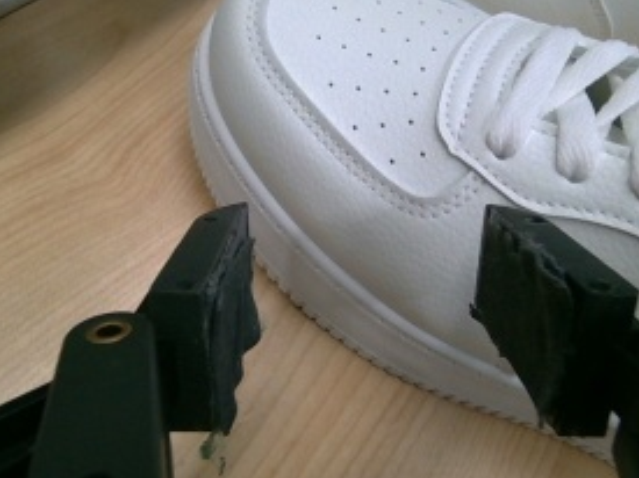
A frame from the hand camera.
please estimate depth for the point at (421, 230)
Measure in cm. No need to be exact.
Looks like 12 cm.
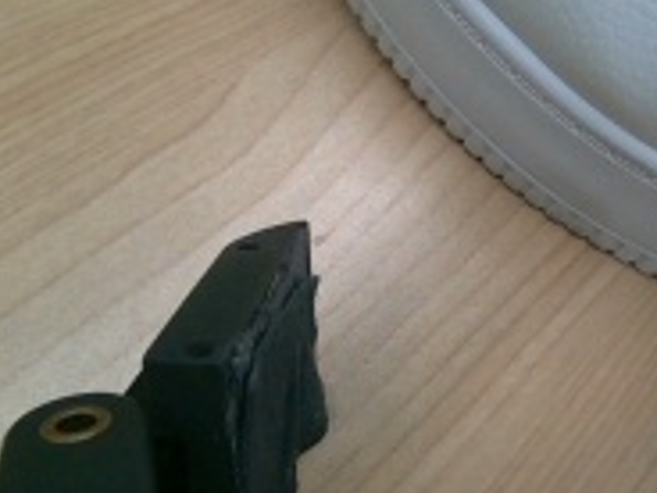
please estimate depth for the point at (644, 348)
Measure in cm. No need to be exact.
Looks like 14 cm.
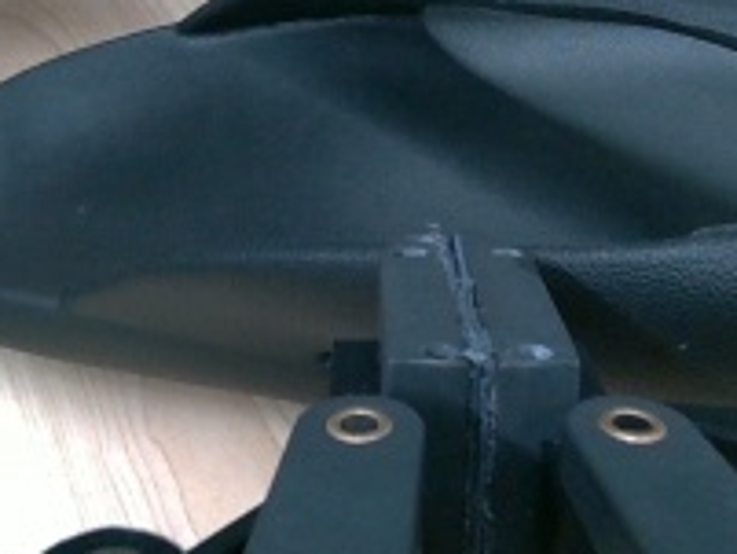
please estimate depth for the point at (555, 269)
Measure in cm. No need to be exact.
Looks like 9 cm.
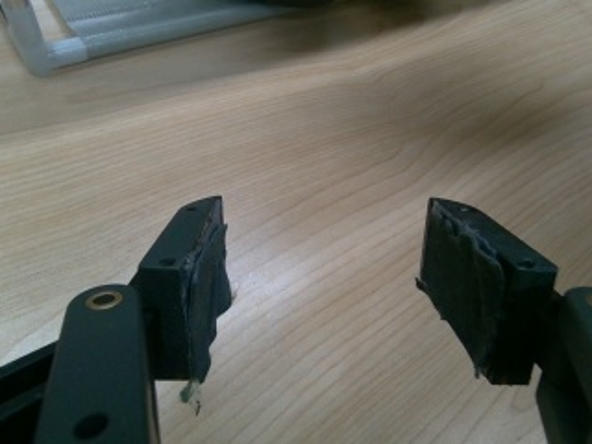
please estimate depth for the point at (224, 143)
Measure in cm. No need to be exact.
Looks like 20 cm.
